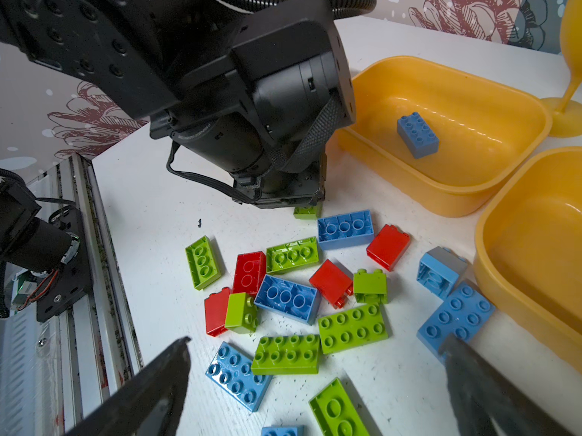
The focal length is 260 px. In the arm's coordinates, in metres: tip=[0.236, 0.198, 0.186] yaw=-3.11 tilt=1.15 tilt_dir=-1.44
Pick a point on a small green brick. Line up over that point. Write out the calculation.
Small green brick: at (285, 354)
Spot straight below the gripper: (360, 390)
Error right in the picture ≈ -0.066 m
Error up in the picture ≈ 0.027 m
Picture right, in the arm's axes = (cos(yaw), sin(yaw)) = (cos(-3.11), sin(-3.11)) = (-1.000, -0.032)
Picture up, in the arm's axes = (-sin(yaw), cos(yaw)) = (0.032, -1.000)
Move = error right × picture right + error up × picture up = -0.066 × (-1.000, -0.032) + 0.027 × (0.032, -1.000) = (0.067, -0.025) m
New position = tip + move = (0.236, 0.198) + (0.067, -0.025) = (0.303, 0.173) m
Length of the move = √(0.067² + (-0.025)²) = 0.072 m
Lined up already (within 0.02 m)? 0.072 ≥ 0.02, so no
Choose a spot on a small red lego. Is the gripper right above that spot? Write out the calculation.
Small red lego: at (217, 302)
Spot straight below the gripper: (360, 390)
Error right in the picture ≈ -0.152 m
Error up in the picture ≈ 0.081 m
Picture right, in the arm's axes = (cos(yaw), sin(yaw)) = (cos(-3.11), sin(-3.11)) = (-1.000, -0.032)
Picture up, in the arm's axes = (-sin(yaw), cos(yaw)) = (0.032, -1.000)
Move = error right × picture right + error up × picture up = -0.152 × (-1.000, -0.032) + 0.081 × (0.032, -1.000) = (0.155, -0.076) m
New position = tip + move = (0.236, 0.198) + (0.155, -0.076) = (0.391, 0.122) m
Length of the move = √(0.155² + (-0.076)²) = 0.173 m
Lined up (within 0.02 m)? 0.173 ≥ 0.02, so no
